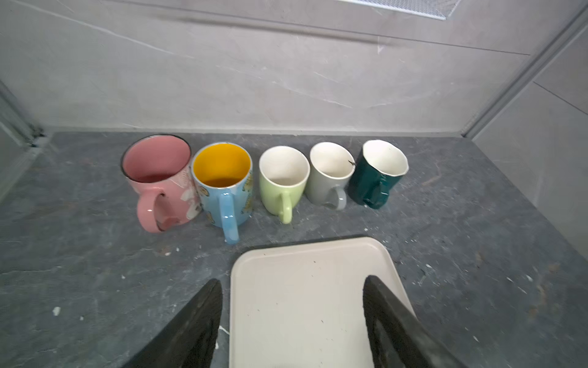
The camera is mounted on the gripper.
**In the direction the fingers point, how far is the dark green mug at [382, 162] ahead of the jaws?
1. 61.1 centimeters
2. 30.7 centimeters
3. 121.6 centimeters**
2

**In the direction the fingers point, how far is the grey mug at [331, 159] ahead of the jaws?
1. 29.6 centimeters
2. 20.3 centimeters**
1

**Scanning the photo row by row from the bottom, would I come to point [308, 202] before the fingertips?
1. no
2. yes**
1

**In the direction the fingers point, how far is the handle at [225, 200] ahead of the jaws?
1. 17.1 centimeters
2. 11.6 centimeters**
1

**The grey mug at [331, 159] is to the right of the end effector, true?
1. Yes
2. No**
1

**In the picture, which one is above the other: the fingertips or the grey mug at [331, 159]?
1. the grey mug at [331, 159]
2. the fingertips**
1

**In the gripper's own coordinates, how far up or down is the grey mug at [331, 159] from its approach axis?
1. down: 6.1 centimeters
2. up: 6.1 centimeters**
1

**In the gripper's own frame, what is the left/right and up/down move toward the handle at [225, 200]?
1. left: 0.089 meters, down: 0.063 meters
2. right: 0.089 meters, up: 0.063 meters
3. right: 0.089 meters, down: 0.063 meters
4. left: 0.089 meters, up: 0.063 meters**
1

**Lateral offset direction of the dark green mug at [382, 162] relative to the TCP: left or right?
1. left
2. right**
2

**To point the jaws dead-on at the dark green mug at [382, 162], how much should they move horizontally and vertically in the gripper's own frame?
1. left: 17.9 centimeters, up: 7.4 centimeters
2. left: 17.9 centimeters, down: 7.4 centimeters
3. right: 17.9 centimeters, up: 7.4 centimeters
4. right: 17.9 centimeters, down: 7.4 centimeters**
4

